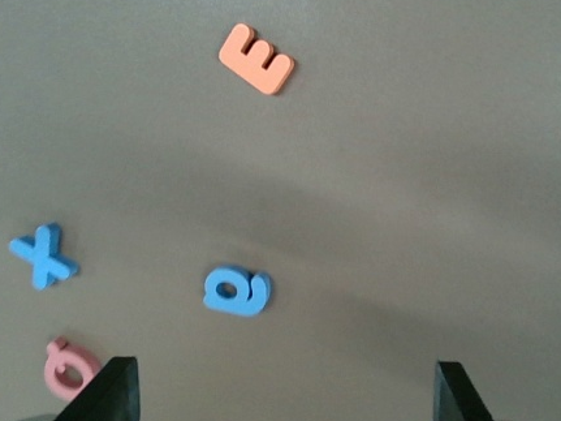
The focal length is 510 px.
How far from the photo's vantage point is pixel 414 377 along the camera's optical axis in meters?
0.261

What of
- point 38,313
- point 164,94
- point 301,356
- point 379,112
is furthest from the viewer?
point 38,313

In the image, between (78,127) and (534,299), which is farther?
(78,127)

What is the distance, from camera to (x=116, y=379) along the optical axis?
0.139m

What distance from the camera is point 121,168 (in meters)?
0.269

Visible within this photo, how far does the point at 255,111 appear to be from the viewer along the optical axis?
24.4 cm

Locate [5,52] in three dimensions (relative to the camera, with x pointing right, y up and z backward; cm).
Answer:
(-14.2, 8.2, -26.8)

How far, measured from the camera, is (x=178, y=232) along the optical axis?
272mm

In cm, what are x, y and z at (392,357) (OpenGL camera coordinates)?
(5.8, -7.7, -26.1)

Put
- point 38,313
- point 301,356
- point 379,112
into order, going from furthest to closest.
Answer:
point 38,313 → point 301,356 → point 379,112

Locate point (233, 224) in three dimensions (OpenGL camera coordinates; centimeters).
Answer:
(-2.4, -0.7, -26.3)

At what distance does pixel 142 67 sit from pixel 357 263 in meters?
0.144

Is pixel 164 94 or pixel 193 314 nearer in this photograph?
pixel 164 94

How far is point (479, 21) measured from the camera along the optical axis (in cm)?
21.0

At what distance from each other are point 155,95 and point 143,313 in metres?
0.121

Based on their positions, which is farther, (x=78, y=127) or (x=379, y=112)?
(x=78, y=127)

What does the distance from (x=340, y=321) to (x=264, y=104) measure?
4.59 inches

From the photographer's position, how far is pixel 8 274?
0.305 meters

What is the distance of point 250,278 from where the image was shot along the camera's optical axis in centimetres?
26.4

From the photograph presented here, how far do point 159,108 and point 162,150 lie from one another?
0.069 ft

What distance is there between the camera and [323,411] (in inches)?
11.02

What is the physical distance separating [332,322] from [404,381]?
0.049m

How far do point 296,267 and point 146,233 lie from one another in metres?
0.083
